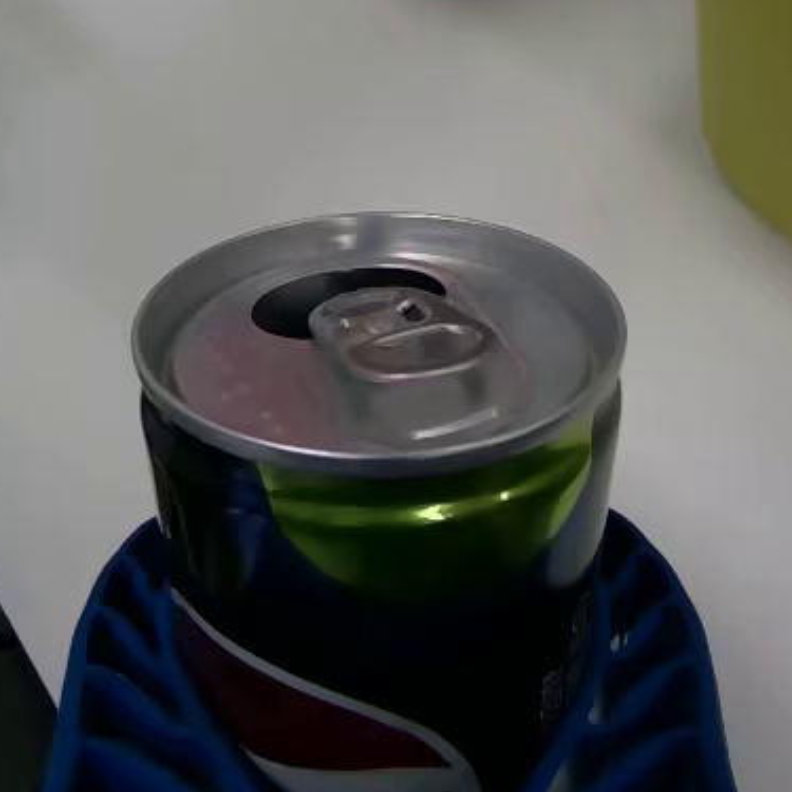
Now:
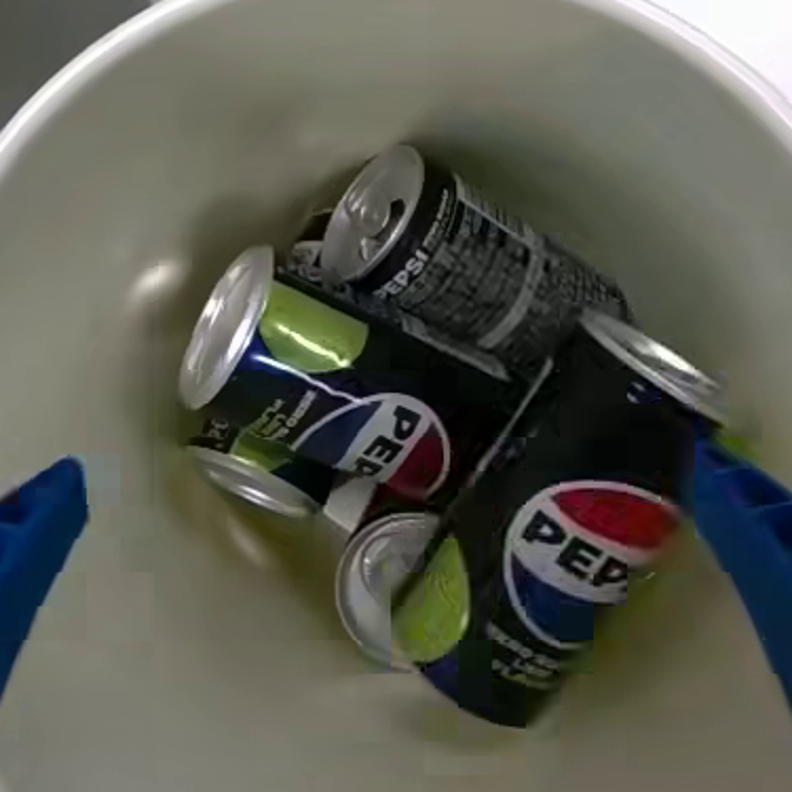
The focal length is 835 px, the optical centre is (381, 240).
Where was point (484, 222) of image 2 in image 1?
out of view
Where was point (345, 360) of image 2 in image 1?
out of view
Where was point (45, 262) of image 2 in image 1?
out of view
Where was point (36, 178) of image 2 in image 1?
out of view
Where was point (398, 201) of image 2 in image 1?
out of view
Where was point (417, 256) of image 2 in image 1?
out of view
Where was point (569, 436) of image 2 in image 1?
out of view
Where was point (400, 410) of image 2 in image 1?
out of view
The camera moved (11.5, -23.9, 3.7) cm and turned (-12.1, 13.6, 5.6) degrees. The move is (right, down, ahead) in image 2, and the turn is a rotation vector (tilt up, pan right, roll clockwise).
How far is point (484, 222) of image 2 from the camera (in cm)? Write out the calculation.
Match in image 1: out of view, so can't triangulate
Estimated depth ~ 27.6 cm
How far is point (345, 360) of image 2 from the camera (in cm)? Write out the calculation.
Match in image 1: out of view, so can't triangulate
Estimated depth ~ 23.5 cm
